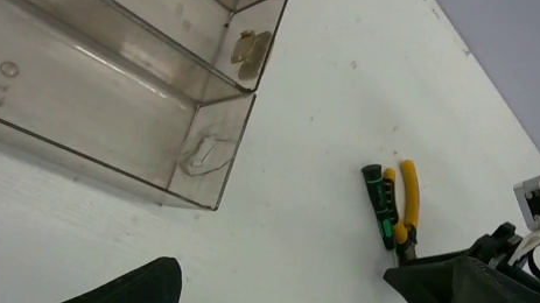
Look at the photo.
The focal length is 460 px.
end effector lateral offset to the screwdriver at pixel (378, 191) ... right 51 millimeters
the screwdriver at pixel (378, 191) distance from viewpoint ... 461 millimeters
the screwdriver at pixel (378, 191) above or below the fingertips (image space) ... above
